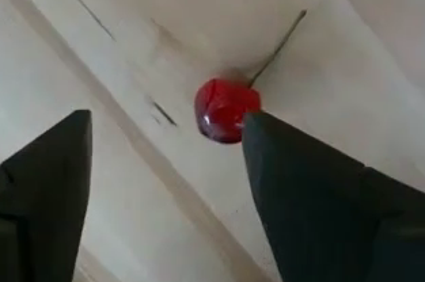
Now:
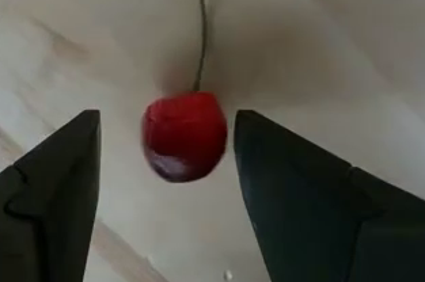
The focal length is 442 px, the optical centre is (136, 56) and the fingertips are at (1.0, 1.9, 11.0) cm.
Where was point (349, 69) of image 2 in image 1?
[388, 81]
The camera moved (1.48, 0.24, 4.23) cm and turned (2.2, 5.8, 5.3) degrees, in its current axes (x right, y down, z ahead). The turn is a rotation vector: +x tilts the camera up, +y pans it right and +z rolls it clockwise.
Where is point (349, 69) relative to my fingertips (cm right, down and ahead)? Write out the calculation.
Match in image 1: (388, 81)
Lens distortion: small, but the point shifts too little to triangulate reliably
Estimated depth ≈ 11.6 cm
Right of the camera = (x - centre x) * depth / focal length = (349 - 136) * 11.6 / 442 = 5.6 cm
Down from the camera = (y - centre y) * depth / focal length = (69 - 56) * 11.6 / 442 = 0.3 cm
Offset = (right, down, depth) - fingertips = (5.6, 0.3, 11.6) - (1.0, 1.9, 11.0) = (4.6, -1.6, 0.6) cm
Between the fingers? maybe
